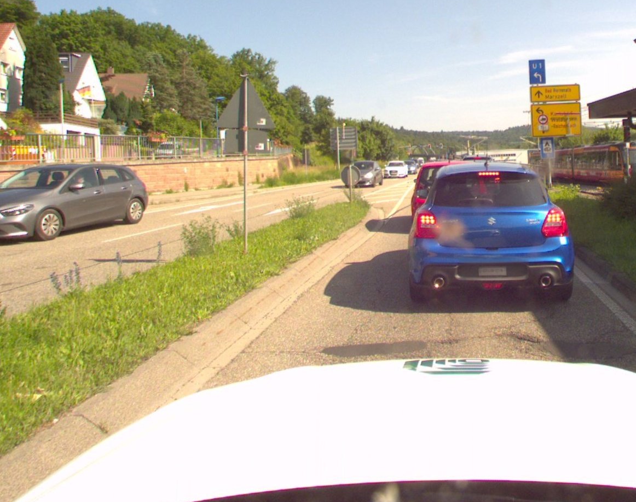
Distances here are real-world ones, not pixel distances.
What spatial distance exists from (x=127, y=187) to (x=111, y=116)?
53480 mm

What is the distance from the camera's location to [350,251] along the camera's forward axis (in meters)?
9.25

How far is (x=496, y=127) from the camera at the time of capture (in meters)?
17.9

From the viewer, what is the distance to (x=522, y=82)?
17.3 meters

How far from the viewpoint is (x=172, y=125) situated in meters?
69.9

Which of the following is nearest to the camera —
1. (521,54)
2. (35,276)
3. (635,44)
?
(35,276)

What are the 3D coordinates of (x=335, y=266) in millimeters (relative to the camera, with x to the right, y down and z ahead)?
(328, 200, 8118)

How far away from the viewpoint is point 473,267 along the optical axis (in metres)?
5.22

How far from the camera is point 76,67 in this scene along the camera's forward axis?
241ft

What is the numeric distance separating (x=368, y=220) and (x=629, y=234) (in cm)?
600

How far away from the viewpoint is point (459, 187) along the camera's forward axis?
252 inches

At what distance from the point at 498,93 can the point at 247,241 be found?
43.3 feet

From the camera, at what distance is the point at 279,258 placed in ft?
25.8

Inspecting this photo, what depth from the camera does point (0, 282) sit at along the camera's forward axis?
27.3 ft

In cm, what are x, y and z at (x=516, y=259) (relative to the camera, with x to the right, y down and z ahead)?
(196, 11, 501)

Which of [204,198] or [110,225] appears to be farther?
[204,198]

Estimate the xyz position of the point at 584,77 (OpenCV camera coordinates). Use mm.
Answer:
(9471, -5982, 16797)

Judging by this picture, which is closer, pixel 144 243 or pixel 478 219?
pixel 478 219

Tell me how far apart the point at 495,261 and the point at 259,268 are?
10.2 ft

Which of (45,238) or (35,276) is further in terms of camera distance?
(45,238)

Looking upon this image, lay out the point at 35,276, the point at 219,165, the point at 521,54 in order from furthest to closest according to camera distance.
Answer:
the point at 219,165 → the point at 521,54 → the point at 35,276

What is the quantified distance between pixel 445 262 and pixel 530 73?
49.1 ft

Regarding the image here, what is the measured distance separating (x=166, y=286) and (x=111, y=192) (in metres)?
8.67
